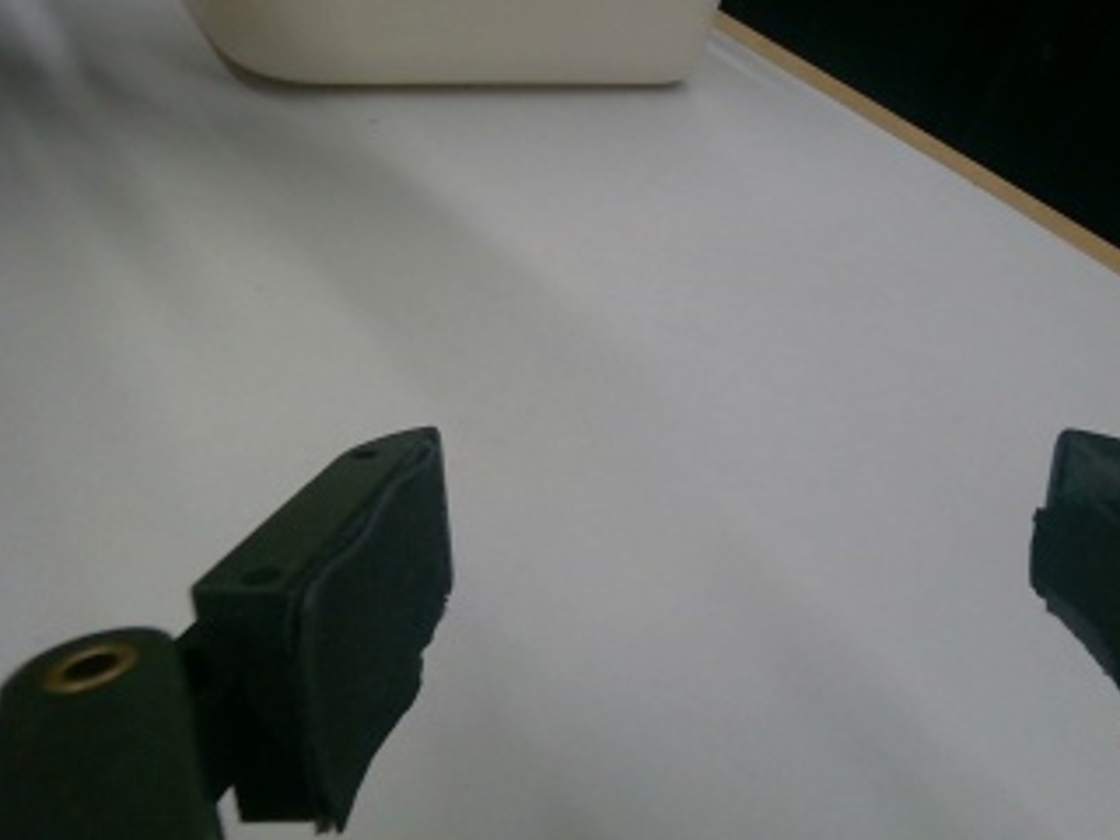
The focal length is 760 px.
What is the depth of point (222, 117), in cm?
27.9
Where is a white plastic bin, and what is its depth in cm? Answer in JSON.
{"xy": [320, 43], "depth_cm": 29.7}
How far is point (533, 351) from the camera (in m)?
0.229
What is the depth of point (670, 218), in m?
0.312
